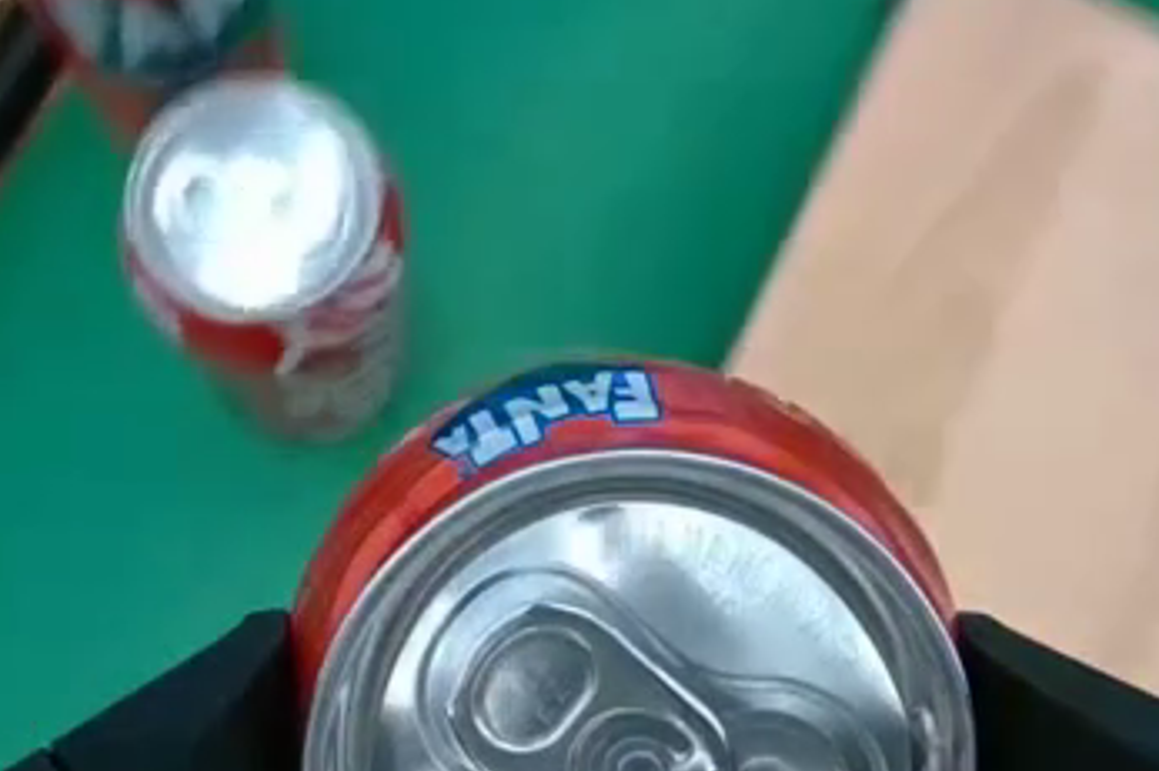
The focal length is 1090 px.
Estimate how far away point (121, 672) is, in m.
0.330
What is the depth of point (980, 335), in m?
0.330
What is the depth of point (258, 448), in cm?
34.6
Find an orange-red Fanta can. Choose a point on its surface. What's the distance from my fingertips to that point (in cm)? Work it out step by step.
Where the fingertips would meet: at (621, 665), depth: about 11.0 cm
Orange-red Fanta can: at (609, 699), depth: about 8.2 cm
Ahead = object depth - fingertip depth = 8.2 - 11.0 = -2.8 cm
Right of the fingertips: about -0.3 cm
Down from the fingertips: about -0.2 cm
Total distance = sqrt(ahead^2 + right^2 + down^2) = sqrt((-2.8)^2 + (-0.3)^2 + (-0.2)^2) = 2.8 cm
